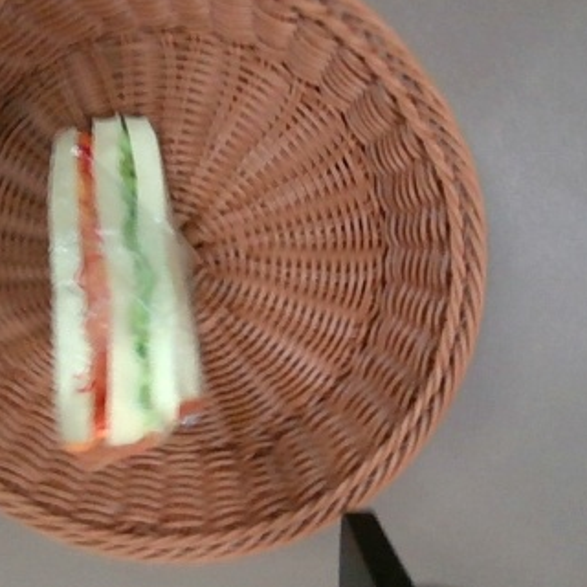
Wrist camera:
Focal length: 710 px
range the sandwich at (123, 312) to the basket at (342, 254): 0.12 m
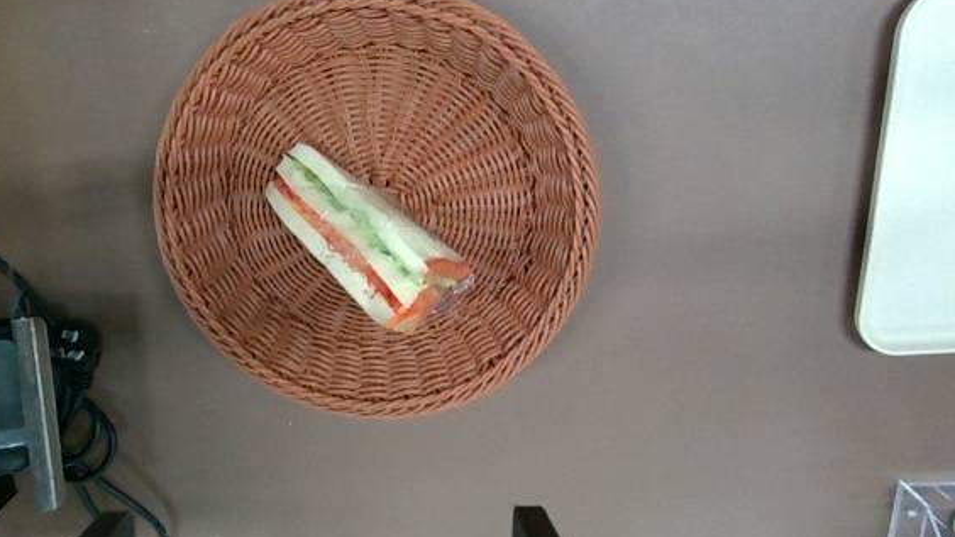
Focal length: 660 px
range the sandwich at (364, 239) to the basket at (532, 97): 0.14 m
